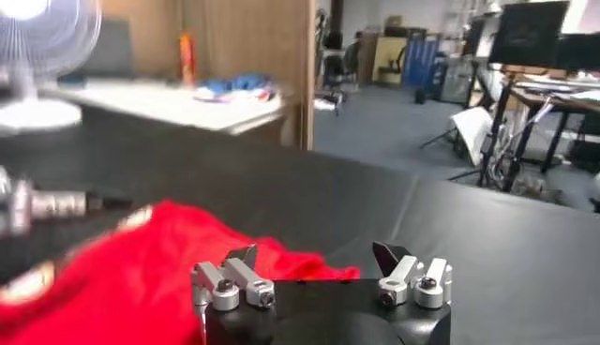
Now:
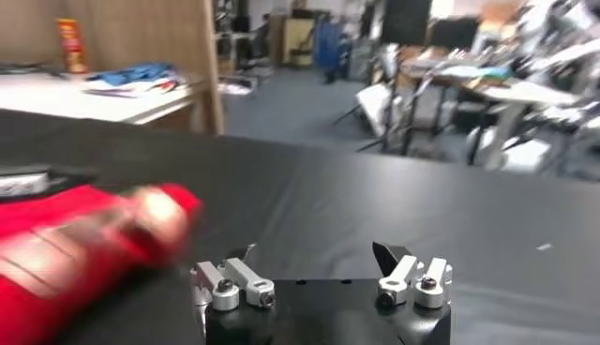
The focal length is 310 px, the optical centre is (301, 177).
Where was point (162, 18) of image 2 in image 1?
[266, 32]
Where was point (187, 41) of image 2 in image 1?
[285, 54]
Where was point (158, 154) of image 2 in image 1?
[252, 167]
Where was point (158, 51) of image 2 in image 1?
[258, 63]
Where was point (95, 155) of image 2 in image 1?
[192, 162]
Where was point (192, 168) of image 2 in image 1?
[285, 187]
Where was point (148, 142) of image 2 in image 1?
[243, 154]
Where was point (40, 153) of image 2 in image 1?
[146, 155]
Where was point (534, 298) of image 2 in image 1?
out of view
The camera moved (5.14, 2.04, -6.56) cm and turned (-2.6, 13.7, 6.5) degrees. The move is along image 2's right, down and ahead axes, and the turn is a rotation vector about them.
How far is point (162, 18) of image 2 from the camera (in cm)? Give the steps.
In image 1: (266, 32)
Lens distortion: small
Without the rotation = (266, 32) rotated by (2.6, -13.7, -6.5) degrees = (167, 14)
Shift in x = 167 - 162 = 5 px, too small to triangulate
Depth ≈ 137.8 cm
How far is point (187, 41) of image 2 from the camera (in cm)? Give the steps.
In image 1: (285, 54)
Lens distortion: small
Without the rotation = (285, 54) rotated by (2.6, -13.7, -6.5) degrees = (191, 38)
Shift in x = 191 - 187 = 4 px, too small to triangulate
Depth ≈ 142.5 cm
